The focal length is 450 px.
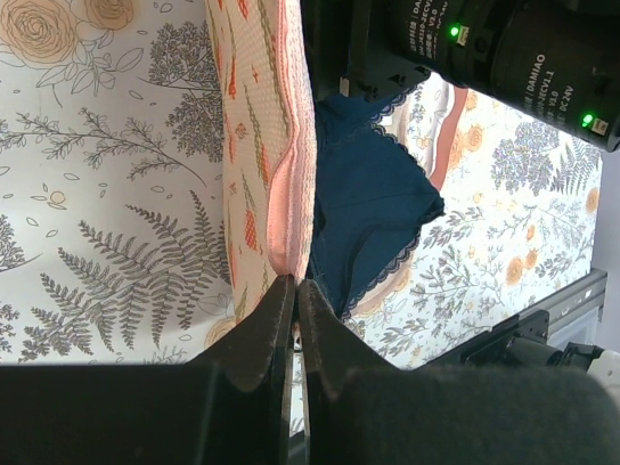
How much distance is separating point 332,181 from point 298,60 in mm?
206

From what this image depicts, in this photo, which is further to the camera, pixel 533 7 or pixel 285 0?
pixel 533 7

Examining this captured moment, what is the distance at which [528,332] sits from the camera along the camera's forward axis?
62.4 cm

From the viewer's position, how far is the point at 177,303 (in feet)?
1.020

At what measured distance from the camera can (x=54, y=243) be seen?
0.844ft

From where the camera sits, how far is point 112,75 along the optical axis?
0.259 metres

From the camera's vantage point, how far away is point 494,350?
575mm

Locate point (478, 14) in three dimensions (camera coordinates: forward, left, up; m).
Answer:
(0.163, -0.061, 0.080)

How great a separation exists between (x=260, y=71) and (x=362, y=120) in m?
0.184

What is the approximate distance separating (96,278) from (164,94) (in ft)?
0.406

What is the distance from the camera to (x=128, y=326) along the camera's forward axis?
29.3 cm

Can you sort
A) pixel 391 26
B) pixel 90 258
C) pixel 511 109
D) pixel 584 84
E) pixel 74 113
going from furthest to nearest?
1. pixel 511 109
2. pixel 90 258
3. pixel 74 113
4. pixel 391 26
5. pixel 584 84

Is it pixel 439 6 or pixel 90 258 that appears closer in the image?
pixel 439 6

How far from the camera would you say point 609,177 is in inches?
28.00

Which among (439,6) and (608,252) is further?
(608,252)

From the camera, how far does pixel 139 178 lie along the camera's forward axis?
0.918 ft

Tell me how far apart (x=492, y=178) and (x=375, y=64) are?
35.2cm

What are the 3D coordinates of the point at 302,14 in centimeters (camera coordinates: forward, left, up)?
(22.6, 0.4, 11.1)

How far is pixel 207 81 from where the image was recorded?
0.294m

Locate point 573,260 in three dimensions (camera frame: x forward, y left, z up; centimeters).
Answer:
(68.3, -40.1, -4.2)

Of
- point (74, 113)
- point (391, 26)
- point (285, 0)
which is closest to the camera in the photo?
point (285, 0)

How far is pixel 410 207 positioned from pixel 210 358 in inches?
12.08

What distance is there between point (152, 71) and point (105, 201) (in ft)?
0.279
